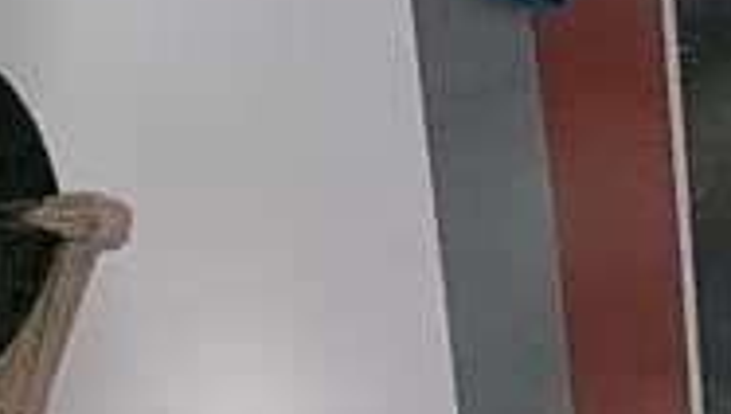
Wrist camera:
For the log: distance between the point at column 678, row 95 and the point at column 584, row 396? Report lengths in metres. 1.14
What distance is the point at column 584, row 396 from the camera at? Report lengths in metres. 2.39
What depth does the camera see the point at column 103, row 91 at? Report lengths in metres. 0.35
